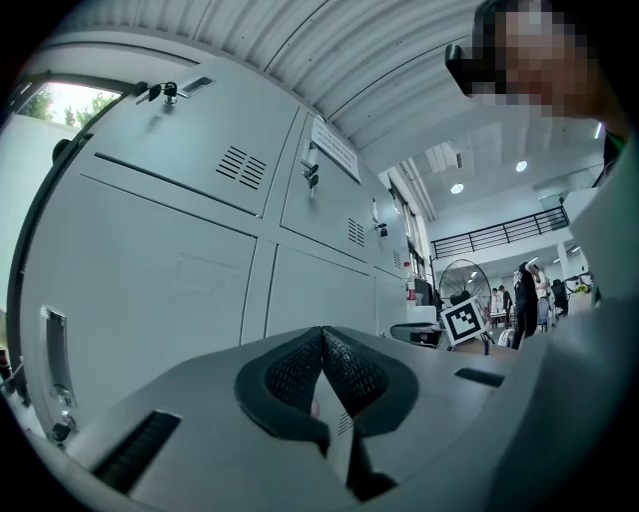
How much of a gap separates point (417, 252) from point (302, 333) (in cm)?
504.2

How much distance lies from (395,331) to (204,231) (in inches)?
15.58

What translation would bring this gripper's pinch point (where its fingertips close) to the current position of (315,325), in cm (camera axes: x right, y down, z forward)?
(-1.4, 6.2, 12.6)

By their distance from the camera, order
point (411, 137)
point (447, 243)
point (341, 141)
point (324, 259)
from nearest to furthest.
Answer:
point (324, 259), point (341, 141), point (411, 137), point (447, 243)

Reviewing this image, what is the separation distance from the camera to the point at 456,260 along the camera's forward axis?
173.74 inches

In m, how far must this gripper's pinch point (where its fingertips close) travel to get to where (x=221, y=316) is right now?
0.127

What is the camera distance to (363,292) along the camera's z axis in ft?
1.157

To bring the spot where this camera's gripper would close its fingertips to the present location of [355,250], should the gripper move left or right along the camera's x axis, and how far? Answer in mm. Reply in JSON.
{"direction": "right", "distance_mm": 83}

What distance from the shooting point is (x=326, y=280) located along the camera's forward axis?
0.275m

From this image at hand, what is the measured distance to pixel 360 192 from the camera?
1.501 feet

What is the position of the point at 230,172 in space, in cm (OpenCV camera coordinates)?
(-12.8, -12.0, 18.4)

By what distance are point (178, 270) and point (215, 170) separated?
0.140 m

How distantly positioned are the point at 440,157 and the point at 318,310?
18.006 ft

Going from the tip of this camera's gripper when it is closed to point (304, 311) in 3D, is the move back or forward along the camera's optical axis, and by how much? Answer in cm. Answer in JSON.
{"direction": "forward", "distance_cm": 11.8}

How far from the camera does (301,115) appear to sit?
1.094ft

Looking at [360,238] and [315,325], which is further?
[360,238]

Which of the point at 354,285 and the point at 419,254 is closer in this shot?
the point at 354,285

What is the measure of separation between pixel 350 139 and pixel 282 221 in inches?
67.42

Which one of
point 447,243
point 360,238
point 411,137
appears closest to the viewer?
point 360,238

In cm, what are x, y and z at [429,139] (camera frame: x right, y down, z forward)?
(102.1, -106.7, 99.5)

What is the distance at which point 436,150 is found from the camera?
307.2 cm

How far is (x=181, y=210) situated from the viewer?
13.6cm

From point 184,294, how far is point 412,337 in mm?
387

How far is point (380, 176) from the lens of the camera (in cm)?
222.1

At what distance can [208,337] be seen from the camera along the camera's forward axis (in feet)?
0.437

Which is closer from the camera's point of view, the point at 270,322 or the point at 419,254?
the point at 270,322

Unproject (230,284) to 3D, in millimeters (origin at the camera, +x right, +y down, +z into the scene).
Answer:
(-105, 34, 163)
